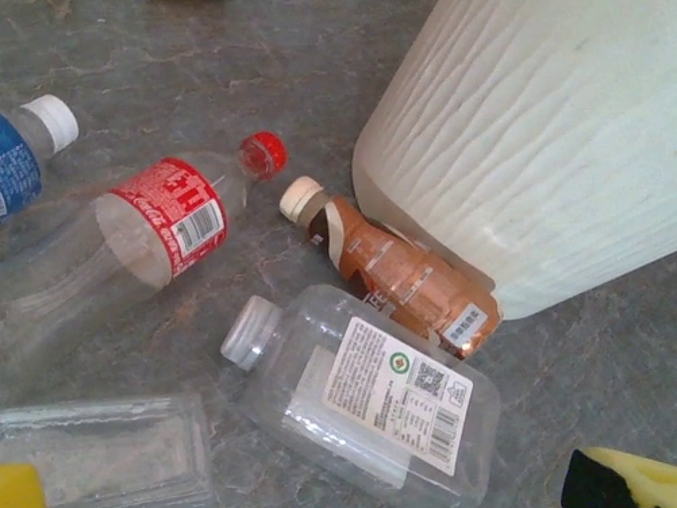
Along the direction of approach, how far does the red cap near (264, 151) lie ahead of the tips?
Close to 11.2 in.
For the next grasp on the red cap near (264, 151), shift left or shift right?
Confirmed: left.
